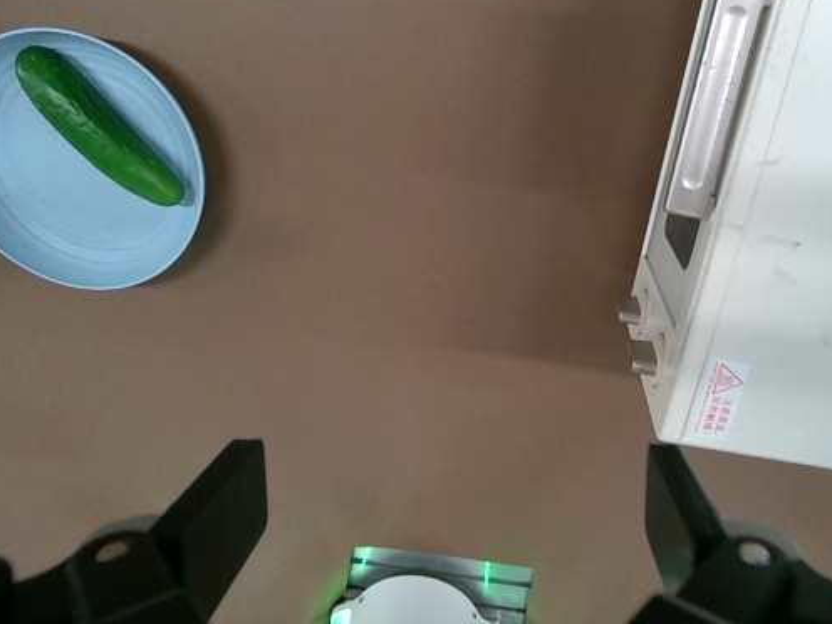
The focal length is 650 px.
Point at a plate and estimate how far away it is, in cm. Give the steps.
Location: (41, 203)
Edges: (84, 36), (84, 287)
Size in pixels = 287 - 36 = 251 px
Physical size ≈ 22.3 cm
Depth = focal length · physical size / size in pixels = 650 · 22.3 / 251 = 57.7 cm
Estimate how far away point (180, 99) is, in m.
0.55
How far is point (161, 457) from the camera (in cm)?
66.5
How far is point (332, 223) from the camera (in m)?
0.58
